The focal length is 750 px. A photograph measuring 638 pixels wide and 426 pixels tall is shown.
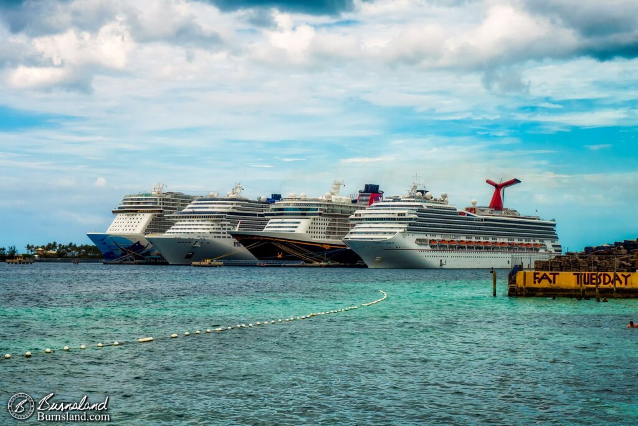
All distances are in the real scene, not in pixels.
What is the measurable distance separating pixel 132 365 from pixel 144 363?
1.61 feet

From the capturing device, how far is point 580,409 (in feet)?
63.0

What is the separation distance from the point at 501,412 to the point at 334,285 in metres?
55.5

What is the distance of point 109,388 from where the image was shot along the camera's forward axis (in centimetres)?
2177

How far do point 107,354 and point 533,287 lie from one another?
35.9m

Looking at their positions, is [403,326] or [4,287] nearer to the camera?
[403,326]

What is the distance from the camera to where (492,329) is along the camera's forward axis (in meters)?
35.3

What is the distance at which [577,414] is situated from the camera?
18672 mm

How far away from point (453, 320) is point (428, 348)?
10.9 meters

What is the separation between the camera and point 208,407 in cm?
1933

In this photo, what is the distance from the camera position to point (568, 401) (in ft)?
65.6

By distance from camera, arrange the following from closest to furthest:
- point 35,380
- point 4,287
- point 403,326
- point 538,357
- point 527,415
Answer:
point 527,415 < point 35,380 < point 538,357 < point 403,326 < point 4,287

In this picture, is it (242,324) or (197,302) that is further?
(197,302)

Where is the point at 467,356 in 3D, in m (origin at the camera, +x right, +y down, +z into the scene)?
(5.41, 5.22, 27.36)

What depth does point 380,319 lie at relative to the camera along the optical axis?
4069 centimetres

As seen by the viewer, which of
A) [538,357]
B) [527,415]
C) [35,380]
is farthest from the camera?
[538,357]

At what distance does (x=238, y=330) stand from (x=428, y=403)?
16.7 meters

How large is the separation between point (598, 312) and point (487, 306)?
23.6 ft

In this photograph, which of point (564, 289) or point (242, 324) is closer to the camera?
point (242, 324)

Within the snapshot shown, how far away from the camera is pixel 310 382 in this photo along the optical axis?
22.8 metres

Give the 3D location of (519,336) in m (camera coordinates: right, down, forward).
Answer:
(8.77, 5.39, 32.81)

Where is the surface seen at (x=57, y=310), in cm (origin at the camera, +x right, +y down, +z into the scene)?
(-1591, 596, 4575)

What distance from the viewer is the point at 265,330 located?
116ft
